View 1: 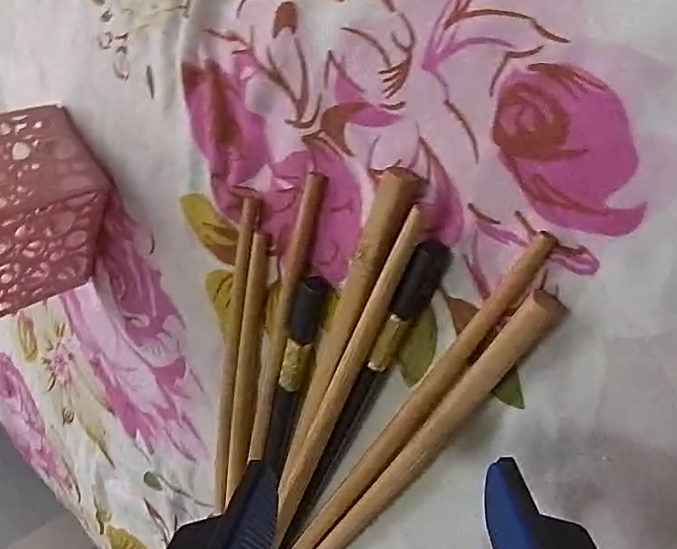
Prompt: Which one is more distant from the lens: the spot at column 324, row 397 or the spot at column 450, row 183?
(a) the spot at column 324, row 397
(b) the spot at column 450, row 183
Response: (a) the spot at column 324, row 397

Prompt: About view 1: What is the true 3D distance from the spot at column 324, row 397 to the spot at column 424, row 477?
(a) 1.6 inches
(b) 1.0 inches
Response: (a) 1.6 inches

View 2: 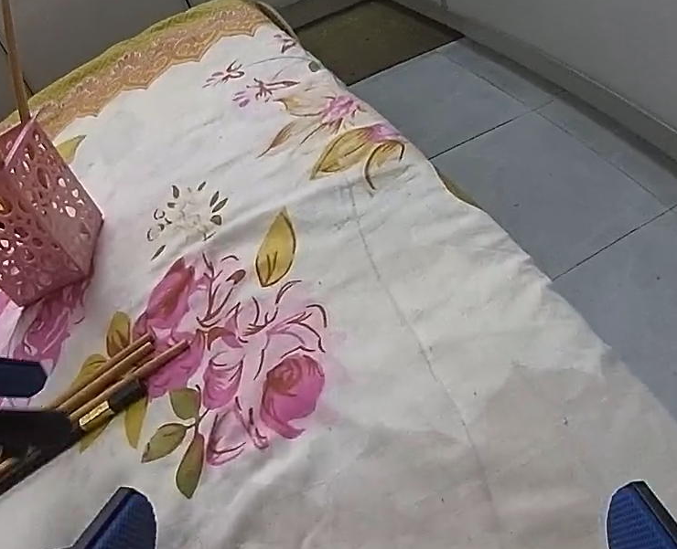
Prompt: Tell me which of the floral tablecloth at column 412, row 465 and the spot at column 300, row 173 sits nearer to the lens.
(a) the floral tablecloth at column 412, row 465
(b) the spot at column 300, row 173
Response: (a) the floral tablecloth at column 412, row 465

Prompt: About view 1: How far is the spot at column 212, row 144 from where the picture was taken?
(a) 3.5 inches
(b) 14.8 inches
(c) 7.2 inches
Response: (c) 7.2 inches

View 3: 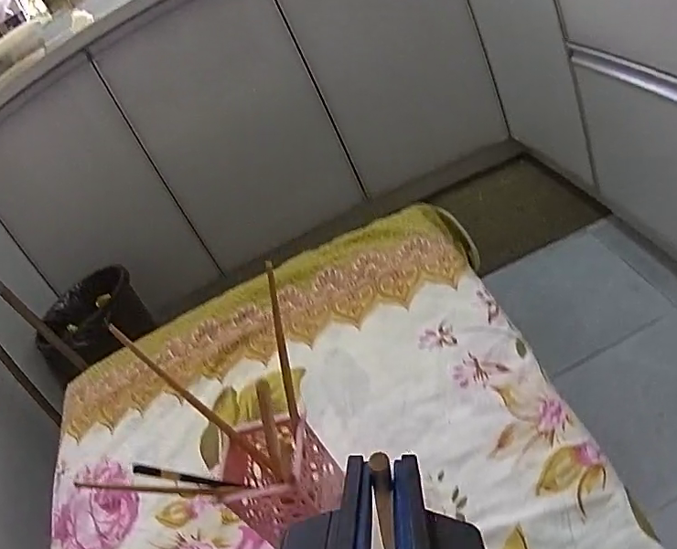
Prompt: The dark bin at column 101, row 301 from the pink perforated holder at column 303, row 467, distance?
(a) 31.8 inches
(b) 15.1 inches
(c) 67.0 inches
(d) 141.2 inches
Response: (a) 31.8 inches

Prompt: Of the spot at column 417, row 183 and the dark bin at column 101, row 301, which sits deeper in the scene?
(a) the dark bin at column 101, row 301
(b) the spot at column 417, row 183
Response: (b) the spot at column 417, row 183

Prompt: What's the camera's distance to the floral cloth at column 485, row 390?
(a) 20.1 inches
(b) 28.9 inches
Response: (a) 20.1 inches

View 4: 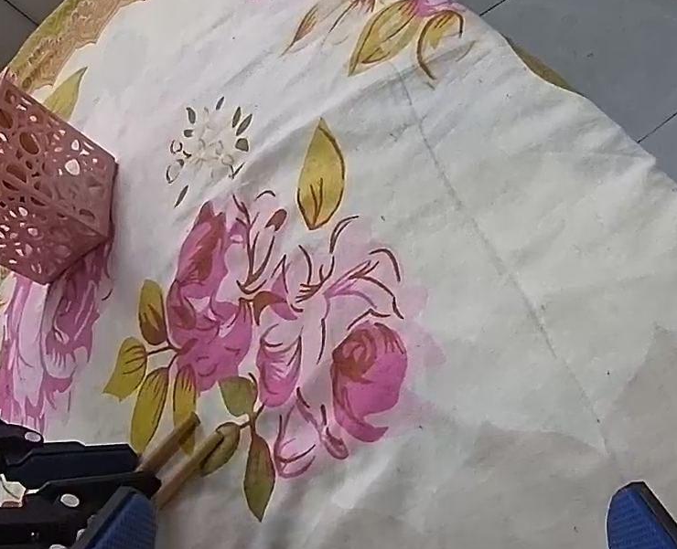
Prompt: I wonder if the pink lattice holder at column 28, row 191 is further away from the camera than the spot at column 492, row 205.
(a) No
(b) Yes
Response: (b) Yes

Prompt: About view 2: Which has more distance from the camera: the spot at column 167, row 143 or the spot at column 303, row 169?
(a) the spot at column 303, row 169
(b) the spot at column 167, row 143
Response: (b) the spot at column 167, row 143

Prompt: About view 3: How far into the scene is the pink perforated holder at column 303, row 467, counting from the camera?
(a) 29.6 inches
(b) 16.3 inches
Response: (b) 16.3 inches

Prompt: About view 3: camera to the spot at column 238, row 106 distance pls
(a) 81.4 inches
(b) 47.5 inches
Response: (b) 47.5 inches

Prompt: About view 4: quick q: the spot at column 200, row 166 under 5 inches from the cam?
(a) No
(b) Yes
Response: (a) No

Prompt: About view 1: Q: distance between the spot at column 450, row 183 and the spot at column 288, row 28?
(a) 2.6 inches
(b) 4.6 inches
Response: (a) 2.6 inches

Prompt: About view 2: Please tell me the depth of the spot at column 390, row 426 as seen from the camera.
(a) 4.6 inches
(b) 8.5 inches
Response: (b) 8.5 inches

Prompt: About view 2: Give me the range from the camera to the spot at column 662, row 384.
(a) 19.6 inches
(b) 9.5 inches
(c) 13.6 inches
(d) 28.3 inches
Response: (a) 19.6 inches

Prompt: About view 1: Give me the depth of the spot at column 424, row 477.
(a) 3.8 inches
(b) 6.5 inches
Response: (b) 6.5 inches

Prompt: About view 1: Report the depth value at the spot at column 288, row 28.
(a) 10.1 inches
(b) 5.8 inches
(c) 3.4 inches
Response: (b) 5.8 inches

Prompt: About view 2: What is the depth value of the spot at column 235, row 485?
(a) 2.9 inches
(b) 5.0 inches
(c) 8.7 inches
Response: (c) 8.7 inches

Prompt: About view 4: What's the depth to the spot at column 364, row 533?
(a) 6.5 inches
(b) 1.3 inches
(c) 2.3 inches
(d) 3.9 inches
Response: (a) 6.5 inches

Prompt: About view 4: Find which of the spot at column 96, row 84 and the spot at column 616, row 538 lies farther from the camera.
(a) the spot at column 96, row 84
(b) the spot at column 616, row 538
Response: (a) the spot at column 96, row 84

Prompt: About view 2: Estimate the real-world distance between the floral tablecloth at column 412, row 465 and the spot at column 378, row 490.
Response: 0.6 inches.

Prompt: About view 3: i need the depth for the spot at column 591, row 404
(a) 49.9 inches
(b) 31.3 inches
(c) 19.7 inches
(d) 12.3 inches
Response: (b) 31.3 inches

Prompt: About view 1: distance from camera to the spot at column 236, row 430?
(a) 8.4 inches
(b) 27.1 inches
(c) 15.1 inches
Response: (a) 8.4 inches

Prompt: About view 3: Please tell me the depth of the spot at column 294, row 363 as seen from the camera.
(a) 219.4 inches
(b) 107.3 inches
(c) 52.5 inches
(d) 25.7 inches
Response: (d) 25.7 inches

